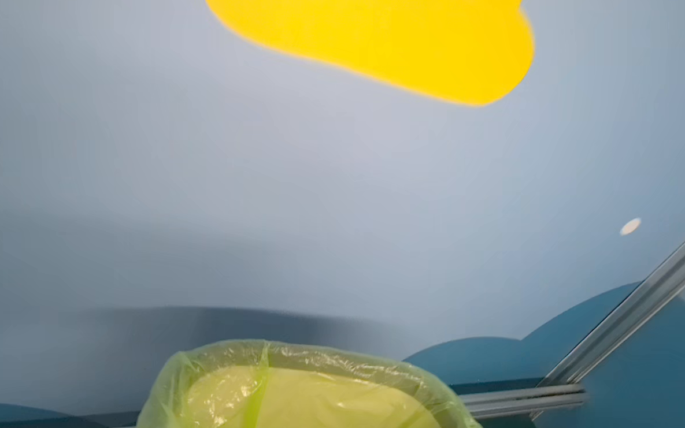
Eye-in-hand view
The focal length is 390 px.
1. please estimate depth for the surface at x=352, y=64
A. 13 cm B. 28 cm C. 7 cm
B. 28 cm
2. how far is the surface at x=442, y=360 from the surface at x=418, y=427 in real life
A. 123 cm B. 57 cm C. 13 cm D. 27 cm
D. 27 cm
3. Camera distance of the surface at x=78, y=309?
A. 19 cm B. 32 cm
B. 32 cm
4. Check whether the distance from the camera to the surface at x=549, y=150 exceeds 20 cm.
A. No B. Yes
B. Yes
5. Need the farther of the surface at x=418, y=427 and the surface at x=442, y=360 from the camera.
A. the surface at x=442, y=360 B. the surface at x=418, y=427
A. the surface at x=442, y=360
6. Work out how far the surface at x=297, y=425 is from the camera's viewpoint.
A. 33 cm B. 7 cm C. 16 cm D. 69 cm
A. 33 cm
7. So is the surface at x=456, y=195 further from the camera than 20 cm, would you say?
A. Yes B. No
A. Yes
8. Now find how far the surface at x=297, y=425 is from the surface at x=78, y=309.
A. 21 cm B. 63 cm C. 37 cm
A. 21 cm
